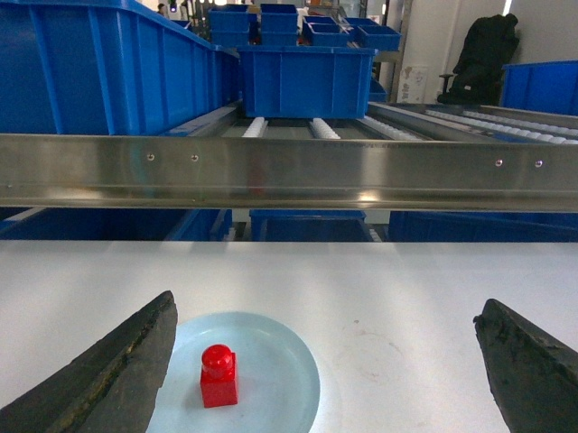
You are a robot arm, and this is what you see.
How far should the hand move laterally to line up with the red block at pixel (x=219, y=375)? [cm] Round it.
left 8 centimetres
In this picture, how far from the camera is the red block at pixel (x=219, y=375)? [cm] Round it.
about 31 centimetres
how much up/down does the arm need to go, in the gripper's own frame, to face the red block at pixel (x=219, y=375) straight on
[cm] Round it.
down 20 centimetres
